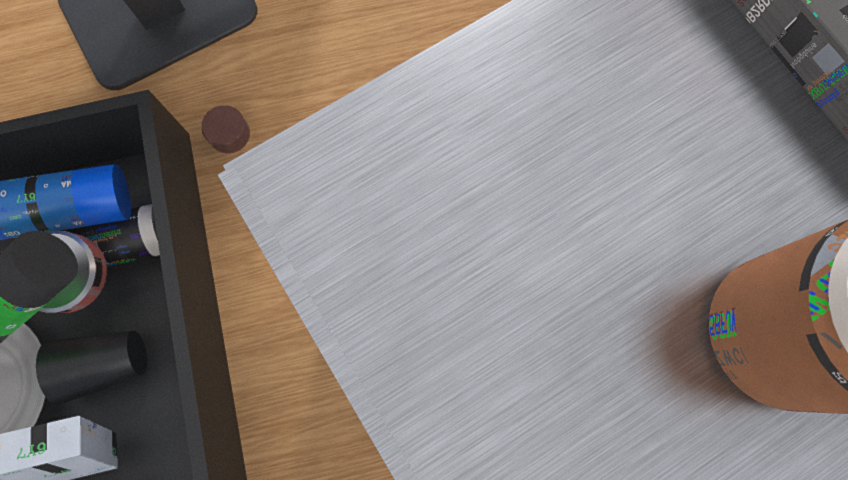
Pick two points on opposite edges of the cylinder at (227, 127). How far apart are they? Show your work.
True size ~ 4.8 cm
Edges: (210, 142), (241, 115)
Size in the image = sqrt((241 - 210)**2 + (142 - 115)**2) = 41 px
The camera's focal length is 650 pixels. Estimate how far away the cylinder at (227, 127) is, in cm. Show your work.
Depth = focal length * true size / size in the image = 650 * 4.8 / 41 = 76.1 cm
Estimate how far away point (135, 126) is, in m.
0.72
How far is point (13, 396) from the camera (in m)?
0.71
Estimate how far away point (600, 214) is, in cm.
35.4
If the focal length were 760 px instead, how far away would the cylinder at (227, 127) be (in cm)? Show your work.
Depth = focal length * true size / size in the image = 760 * 4.8 / 41 = 89.0 cm
